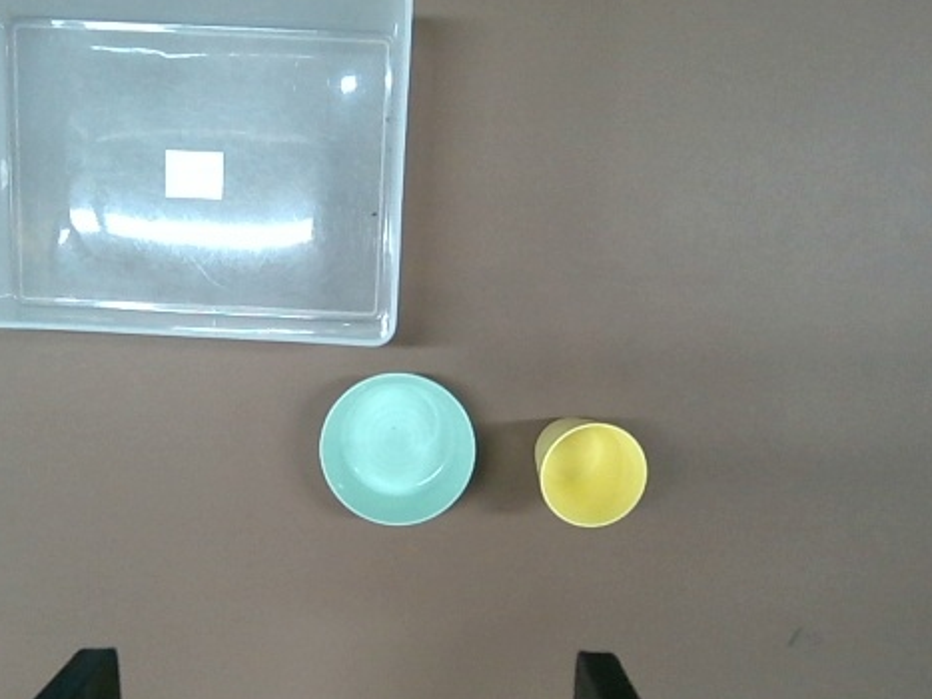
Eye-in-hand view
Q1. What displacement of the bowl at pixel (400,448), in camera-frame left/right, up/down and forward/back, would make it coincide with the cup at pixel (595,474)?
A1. right 148 millimetres / down 17 millimetres / back 51 millimetres

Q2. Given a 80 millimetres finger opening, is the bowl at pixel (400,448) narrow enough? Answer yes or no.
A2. no

